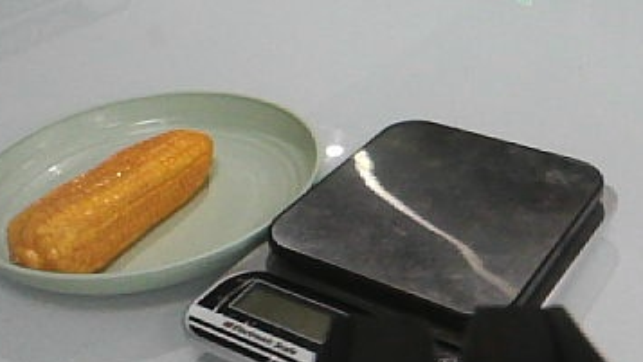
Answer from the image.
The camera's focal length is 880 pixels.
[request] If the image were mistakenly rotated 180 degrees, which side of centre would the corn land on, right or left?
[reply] right
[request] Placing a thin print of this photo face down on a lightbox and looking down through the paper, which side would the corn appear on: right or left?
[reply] right
